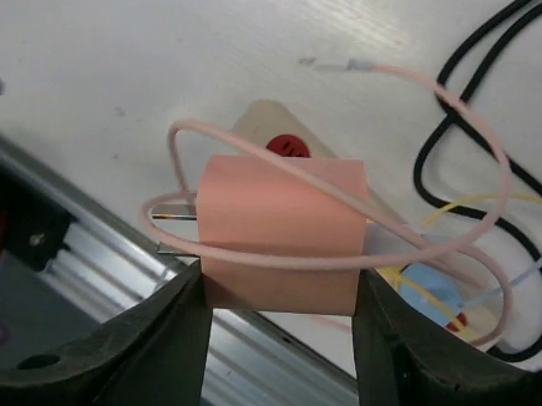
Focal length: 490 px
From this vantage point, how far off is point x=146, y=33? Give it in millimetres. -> 425
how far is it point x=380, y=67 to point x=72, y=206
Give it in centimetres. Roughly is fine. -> 30
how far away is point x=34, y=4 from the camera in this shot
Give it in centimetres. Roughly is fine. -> 46
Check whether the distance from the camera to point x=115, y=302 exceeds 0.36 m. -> Yes
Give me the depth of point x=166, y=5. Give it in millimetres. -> 416
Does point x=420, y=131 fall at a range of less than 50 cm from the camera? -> Yes
